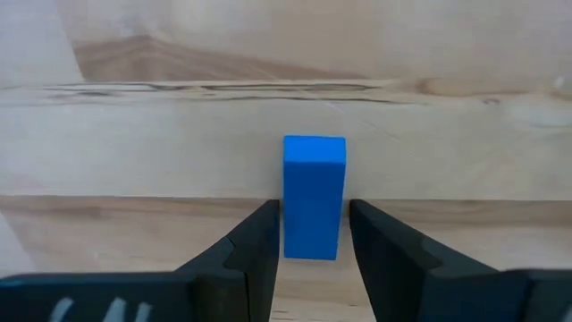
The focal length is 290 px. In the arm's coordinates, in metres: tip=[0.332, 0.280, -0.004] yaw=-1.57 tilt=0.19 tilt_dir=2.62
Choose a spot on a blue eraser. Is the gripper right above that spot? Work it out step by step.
Blue eraser: at (312, 197)
Where the gripper would land: (320, 210)
Error right in the image ~ -0.003 m
Error up in the image ~ 0.010 m
Image right, in the arm's axes = (cos(yaw), sin(yaw)) = (cos(-1.57), sin(-1.57)) = (0.001, -1.000)
Image up, in the arm's axes = (-sin(yaw), cos(yaw)) = (1.000, 0.001)
Move = error right * image right + error up * image up = -0.003 * (0.001, -1.000) + 0.010 * (1.000, 0.001) = (0.010, 0.003) m
Target = tip + move = (0.332, 0.280) + (0.010, 0.003) = (0.342, 0.283) m
Distance to move = sqrt(0.010**2 + 0.003**2) = 0.010 m
Lined up (within 0.02 m)? 0.010 < 0.02, so yes
